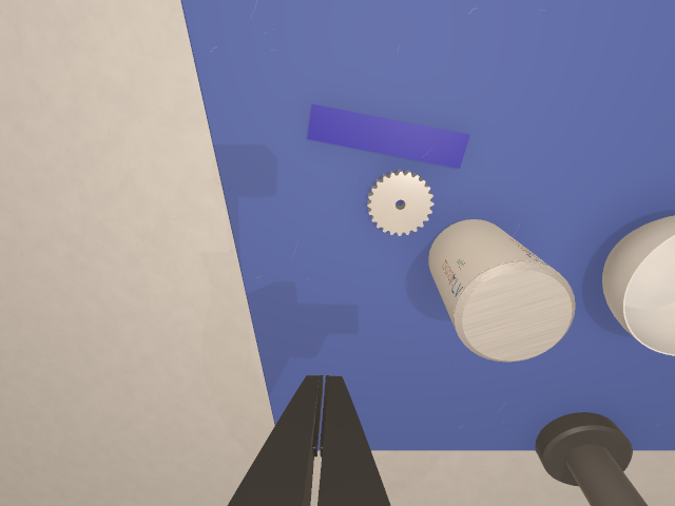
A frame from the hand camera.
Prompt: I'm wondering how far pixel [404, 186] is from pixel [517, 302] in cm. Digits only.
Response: 12.6

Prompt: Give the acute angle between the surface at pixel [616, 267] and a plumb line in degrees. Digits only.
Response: 12

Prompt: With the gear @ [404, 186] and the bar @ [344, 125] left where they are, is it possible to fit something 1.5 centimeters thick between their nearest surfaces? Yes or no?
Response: No.

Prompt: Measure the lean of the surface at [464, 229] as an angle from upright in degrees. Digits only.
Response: 0

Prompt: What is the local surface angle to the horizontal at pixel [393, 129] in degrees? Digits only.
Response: 0

